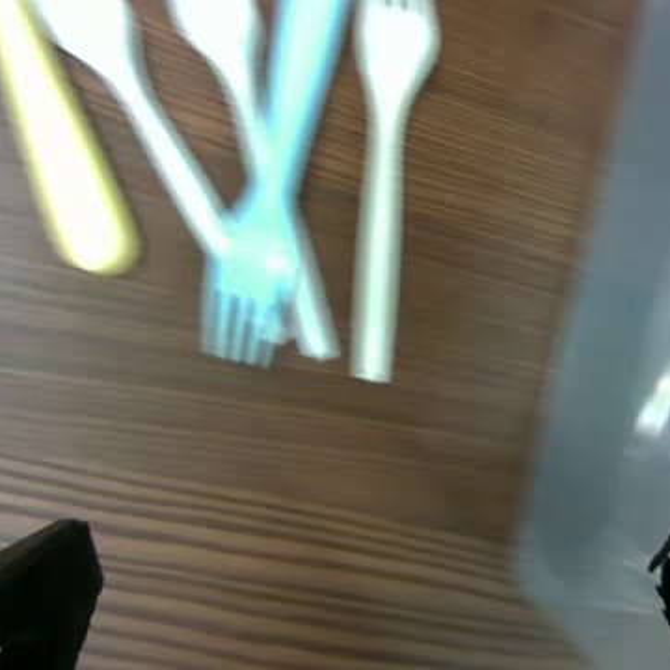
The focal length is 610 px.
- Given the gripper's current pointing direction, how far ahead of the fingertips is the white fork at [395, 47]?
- 18.3 centimetres.
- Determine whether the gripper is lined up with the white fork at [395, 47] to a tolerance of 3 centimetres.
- Nope.
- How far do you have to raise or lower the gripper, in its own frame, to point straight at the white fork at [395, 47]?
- 7.0 centimetres up.
